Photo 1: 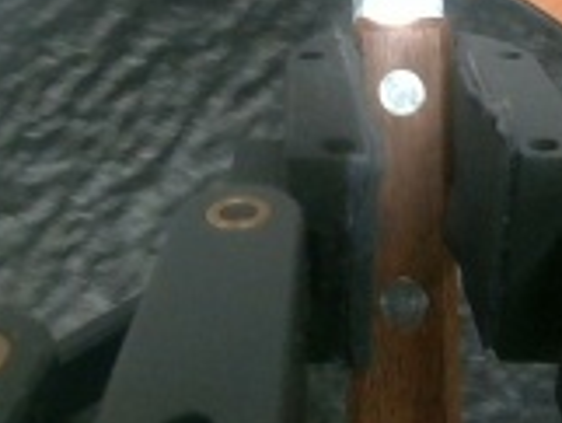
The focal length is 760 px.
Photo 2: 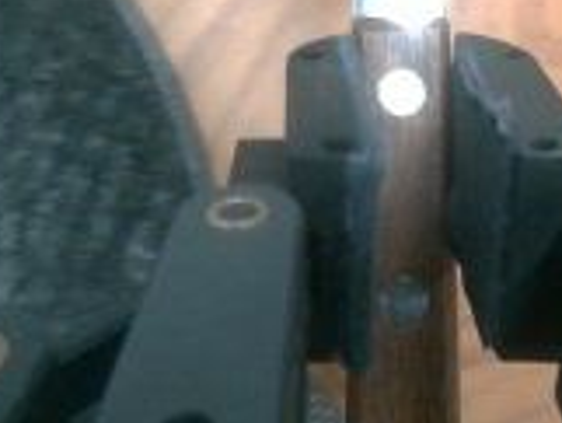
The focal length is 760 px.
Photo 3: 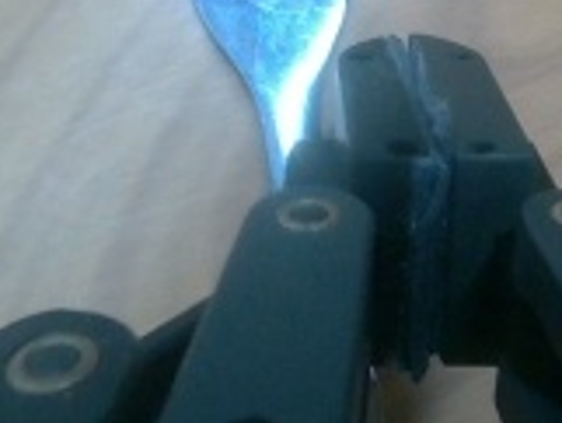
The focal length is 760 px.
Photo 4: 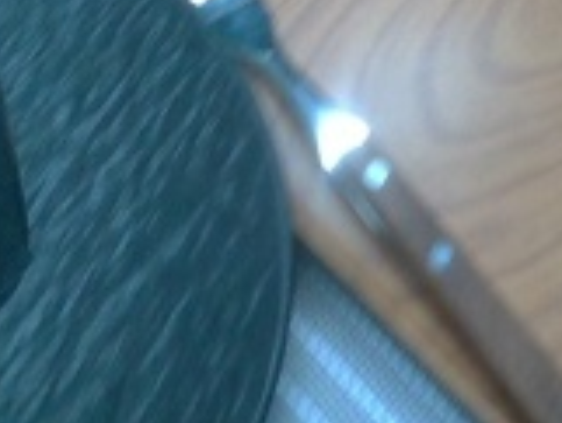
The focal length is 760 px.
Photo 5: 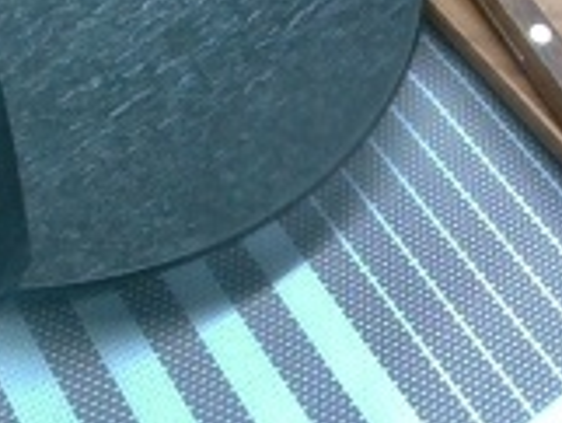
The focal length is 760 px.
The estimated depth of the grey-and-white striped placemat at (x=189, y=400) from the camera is 187 mm.
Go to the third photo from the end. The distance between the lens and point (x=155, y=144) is 108 mm.
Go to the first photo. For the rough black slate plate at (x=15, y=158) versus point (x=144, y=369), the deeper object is the rough black slate plate at (x=15, y=158).
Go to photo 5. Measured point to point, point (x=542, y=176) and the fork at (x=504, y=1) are 59 mm apart.
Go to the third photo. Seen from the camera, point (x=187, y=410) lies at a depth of 57 mm.
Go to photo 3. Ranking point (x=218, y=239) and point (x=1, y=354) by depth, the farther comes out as point (x=218, y=239).
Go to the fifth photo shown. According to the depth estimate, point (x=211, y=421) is 185 mm from the camera.
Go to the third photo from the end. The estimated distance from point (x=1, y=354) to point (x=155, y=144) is 46 mm.
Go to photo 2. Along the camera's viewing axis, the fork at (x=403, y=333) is 97 mm out.
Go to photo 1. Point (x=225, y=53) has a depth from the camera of 154 mm.
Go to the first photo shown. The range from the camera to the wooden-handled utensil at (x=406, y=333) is 97 mm.
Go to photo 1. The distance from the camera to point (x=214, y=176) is 154 mm.
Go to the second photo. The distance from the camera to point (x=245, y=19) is 154 mm.
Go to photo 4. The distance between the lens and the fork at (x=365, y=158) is 207 mm.
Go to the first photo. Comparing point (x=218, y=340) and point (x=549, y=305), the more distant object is point (x=549, y=305).
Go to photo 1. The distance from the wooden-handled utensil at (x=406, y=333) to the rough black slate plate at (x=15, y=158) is 91 mm.
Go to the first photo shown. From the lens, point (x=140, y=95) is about 154 mm away.
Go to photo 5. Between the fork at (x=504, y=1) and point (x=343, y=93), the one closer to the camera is point (x=343, y=93).
